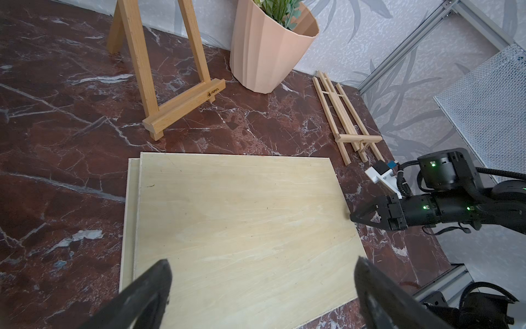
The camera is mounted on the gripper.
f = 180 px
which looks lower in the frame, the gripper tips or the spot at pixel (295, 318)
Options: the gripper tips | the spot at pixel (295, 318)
the spot at pixel (295, 318)

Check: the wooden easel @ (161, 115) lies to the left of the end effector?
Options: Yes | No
Yes

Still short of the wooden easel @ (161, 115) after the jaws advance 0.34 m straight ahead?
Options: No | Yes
No

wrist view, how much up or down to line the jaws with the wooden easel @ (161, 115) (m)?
0.014 m up

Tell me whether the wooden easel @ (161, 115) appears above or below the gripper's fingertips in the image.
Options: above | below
above

